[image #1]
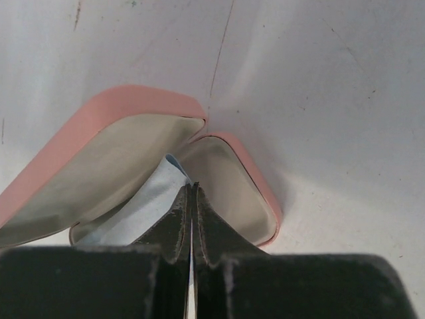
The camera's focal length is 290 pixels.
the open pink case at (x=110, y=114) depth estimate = 4 in.
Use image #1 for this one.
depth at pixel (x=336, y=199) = 6 in.
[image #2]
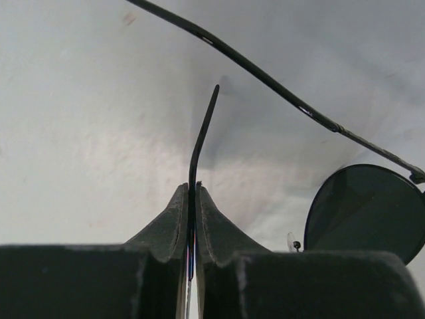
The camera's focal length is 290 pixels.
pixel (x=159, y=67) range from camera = 5 in.
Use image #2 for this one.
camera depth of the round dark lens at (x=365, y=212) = 6 in.
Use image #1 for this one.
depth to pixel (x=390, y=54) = 5 in.
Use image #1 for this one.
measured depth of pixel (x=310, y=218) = 6 in.
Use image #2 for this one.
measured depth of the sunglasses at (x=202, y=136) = 6 in.
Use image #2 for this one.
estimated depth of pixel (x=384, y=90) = 5 in.
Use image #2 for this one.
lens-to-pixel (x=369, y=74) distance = 5 in.
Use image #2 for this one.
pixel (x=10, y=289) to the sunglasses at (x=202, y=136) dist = 5 in.
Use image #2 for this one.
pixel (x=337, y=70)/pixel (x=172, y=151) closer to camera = Pixel (x=337, y=70).
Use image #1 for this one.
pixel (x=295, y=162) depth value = 6 in.
